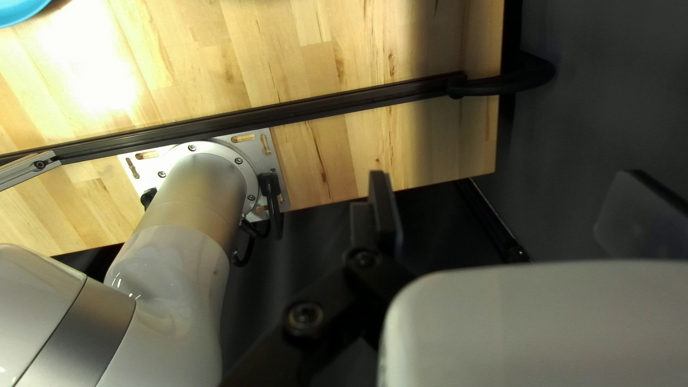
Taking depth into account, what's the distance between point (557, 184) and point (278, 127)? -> 37.9 cm
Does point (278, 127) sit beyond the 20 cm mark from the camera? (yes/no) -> Yes
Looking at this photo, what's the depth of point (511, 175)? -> 63.0 cm
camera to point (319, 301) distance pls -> 9.6 cm
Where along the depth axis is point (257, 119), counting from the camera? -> 44.6 cm
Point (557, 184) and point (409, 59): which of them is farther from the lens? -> Point (557, 184)
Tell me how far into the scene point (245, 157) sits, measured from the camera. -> 47.4 cm
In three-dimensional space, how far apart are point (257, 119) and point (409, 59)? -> 18.9 cm
